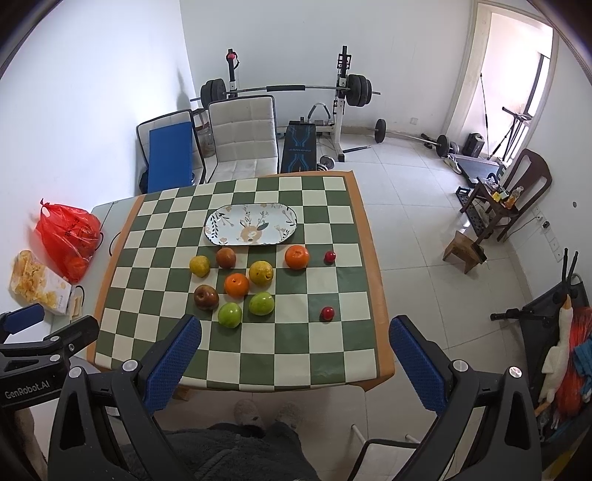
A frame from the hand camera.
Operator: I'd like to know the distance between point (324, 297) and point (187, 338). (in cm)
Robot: 47.8 centimetres
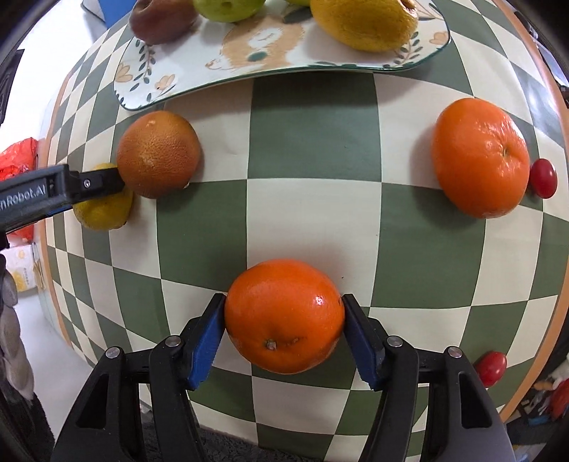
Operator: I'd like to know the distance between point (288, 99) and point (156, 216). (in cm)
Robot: 12.8 centimetres
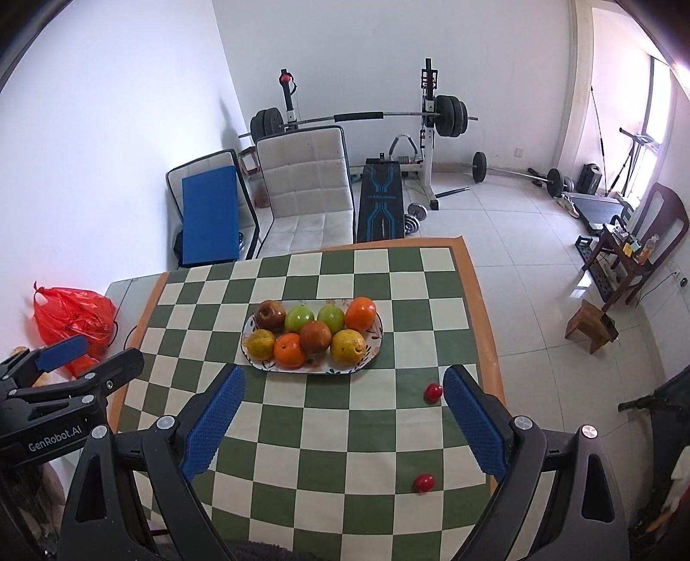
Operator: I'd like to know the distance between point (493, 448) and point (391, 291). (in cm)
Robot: 49.7 centimetres
